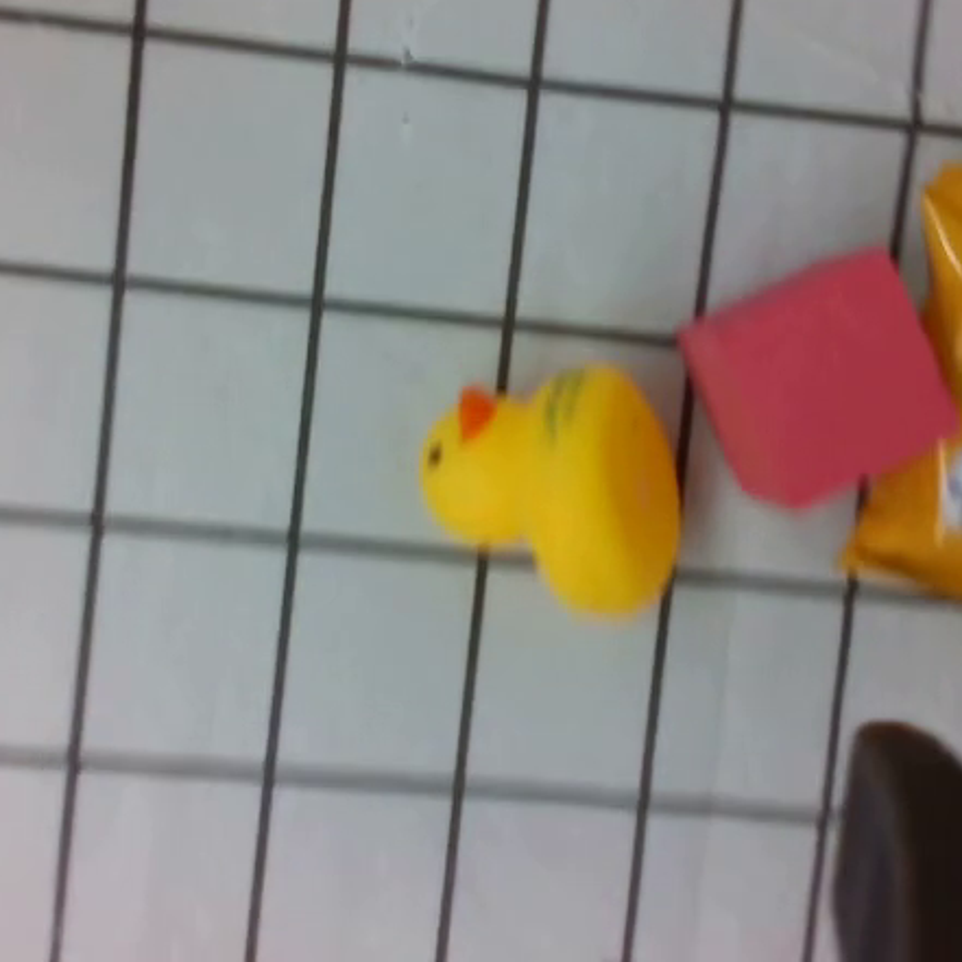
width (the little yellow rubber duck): 49 millimeters
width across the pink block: 42 millimeters
